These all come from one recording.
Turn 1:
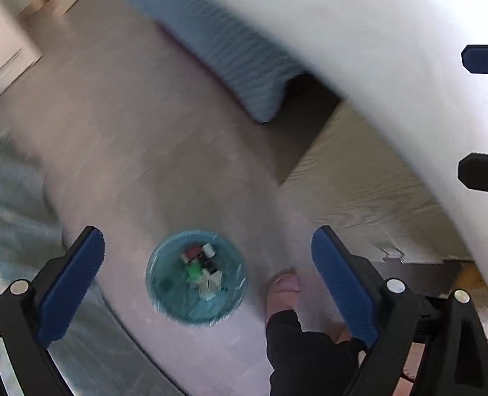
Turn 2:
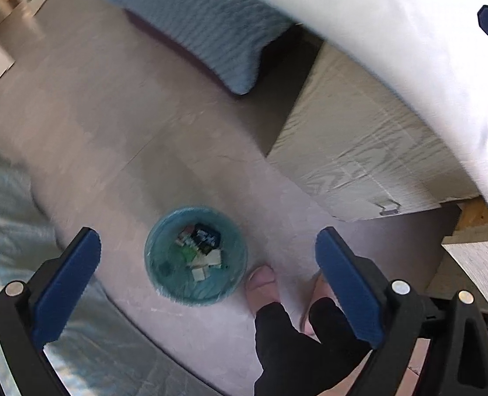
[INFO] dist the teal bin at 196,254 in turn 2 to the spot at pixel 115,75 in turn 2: 76.1 centimetres.
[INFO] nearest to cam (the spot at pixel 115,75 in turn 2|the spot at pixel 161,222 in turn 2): The spot at pixel 161,222 in turn 2.
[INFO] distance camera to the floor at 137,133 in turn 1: 92.3 centimetres.
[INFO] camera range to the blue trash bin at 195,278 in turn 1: 78.7 centimetres.
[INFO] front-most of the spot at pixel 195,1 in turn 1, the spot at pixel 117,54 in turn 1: The spot at pixel 195,1 in turn 1.
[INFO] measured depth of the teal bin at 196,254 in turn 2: 78.9 centimetres.
